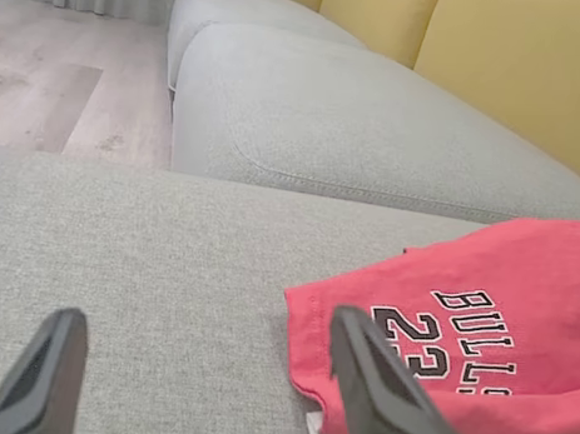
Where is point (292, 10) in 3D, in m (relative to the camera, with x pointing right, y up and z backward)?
(0.002, 0.716, -2.228)

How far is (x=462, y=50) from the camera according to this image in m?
1.51

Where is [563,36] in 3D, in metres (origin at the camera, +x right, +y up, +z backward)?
(0.468, 0.310, -1.159)

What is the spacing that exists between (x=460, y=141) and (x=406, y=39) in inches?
41.14

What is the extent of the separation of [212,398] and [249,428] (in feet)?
0.06

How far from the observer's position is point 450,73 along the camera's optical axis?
5.064 feet

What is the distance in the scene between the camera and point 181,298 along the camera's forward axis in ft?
0.96

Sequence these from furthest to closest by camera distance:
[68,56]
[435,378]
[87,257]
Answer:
[68,56]
[87,257]
[435,378]

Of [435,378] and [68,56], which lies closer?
[435,378]

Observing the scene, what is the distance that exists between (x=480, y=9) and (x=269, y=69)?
2.165 ft

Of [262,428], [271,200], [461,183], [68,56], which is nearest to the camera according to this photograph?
[262,428]

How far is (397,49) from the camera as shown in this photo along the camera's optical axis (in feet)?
6.05

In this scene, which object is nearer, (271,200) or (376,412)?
(376,412)

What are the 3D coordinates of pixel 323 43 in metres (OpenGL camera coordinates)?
(0.073, 0.398, -1.478)

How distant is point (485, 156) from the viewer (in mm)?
832

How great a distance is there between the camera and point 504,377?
10.95 inches

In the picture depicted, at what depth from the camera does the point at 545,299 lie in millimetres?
303

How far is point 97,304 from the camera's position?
270mm

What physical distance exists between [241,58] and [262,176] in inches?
20.49

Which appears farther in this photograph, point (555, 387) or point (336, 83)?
point (336, 83)

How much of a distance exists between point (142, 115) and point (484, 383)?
174.7cm

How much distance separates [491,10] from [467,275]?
125.4cm

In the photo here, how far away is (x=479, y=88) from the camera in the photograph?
54.95 inches
